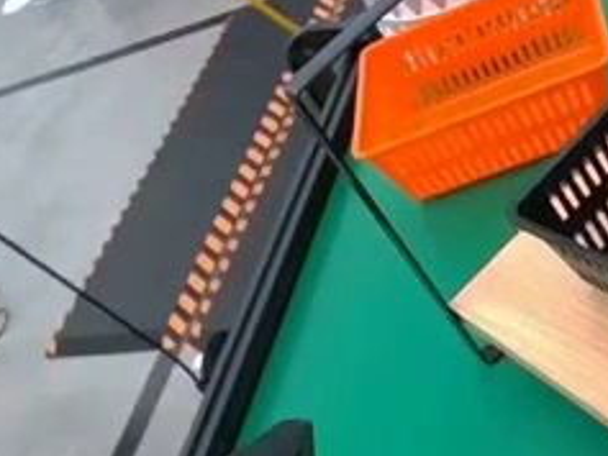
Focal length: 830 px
How far are the spot at pixel column 21, row 270 and the spot at pixel column 419, row 377 from each other, in metres?
about 2.72 meters
How far are the spot at pixel column 173, row 382 and the spot at pixel column 532, row 44 from each other, in metres?
about 1.69 meters
How far are the spot at pixel column 244, row 80 and the spot at pixel column 468, row 165 from each other, in metres?
about 2.42 meters
The spot at pixel column 250, row 149 is it farther from camera than the spot at pixel column 468, row 165? Yes or no?
yes
How far off is the spot at pixel column 532, row 44 from whoever took this picture, in metres?
about 0.55 meters
How far is the spot at pixel column 244, row 80 from me, looking through this camera, in metres?
about 2.87 meters
I need to know: is the spot at pixel column 173, row 382 nearer the camera than the spot at pixel column 419, row 377 is? Yes or no?
no
